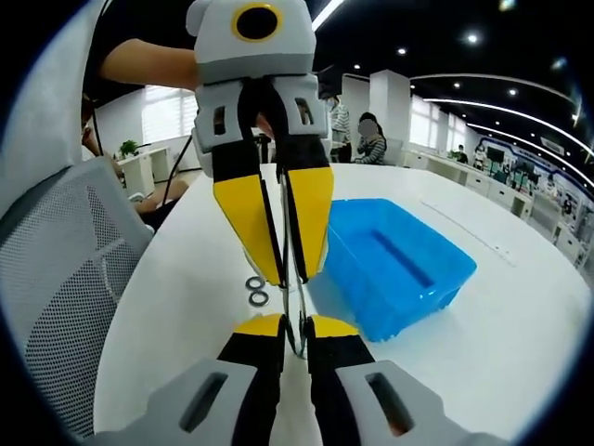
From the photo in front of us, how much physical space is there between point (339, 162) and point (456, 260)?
2.44 m

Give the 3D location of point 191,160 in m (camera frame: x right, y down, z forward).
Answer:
(-2.433, -1.537, 3.861)

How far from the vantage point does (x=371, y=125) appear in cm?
186.1

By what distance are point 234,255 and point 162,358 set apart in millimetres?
141

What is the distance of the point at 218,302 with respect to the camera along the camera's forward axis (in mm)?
155

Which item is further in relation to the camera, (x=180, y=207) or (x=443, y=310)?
(x=180, y=207)

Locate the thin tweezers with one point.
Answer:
[297, 311]

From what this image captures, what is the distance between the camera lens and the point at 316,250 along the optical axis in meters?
0.08

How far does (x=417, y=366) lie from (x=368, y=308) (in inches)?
2.59

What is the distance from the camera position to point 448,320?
0.13 m

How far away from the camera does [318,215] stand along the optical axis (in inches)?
3.16

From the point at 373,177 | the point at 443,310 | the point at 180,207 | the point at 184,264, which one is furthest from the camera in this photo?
the point at 373,177

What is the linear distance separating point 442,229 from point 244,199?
362mm

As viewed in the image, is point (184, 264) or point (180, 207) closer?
point (184, 264)

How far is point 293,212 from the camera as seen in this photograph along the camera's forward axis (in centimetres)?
8.1

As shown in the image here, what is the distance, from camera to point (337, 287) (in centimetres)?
18.0

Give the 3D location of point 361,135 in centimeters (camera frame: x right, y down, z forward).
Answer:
(72.9, -105.0, 198.7)

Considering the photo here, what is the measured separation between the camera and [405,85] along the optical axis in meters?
3.07
